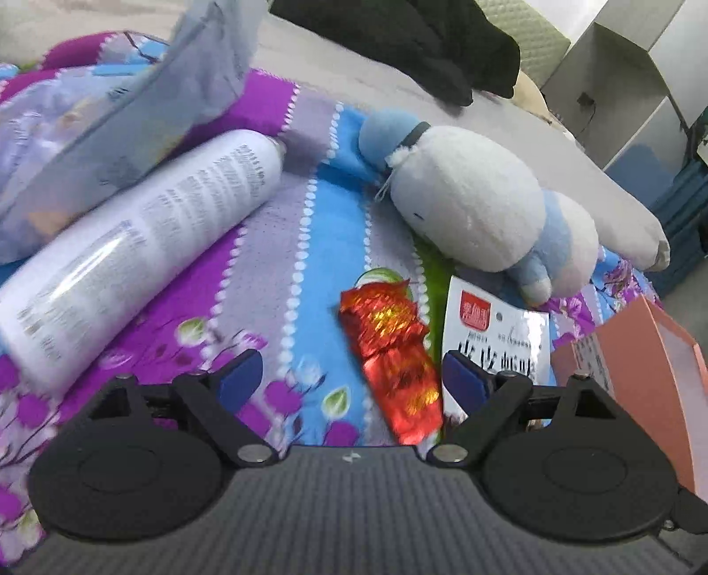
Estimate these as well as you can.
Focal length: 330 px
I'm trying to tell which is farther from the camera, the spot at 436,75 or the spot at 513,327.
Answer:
When the spot at 436,75 and the spot at 513,327 are compared by camera distance, the farther is the spot at 436,75.
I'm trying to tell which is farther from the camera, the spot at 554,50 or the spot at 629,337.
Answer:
When the spot at 554,50 and the spot at 629,337 are compared by camera distance, the farther is the spot at 554,50.
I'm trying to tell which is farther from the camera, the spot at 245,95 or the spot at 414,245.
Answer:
When the spot at 245,95 and the spot at 414,245 are compared by camera distance, the farther is the spot at 414,245.
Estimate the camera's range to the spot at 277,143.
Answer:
Judging by eye, the spot at 277,143 is 230 mm from the camera.
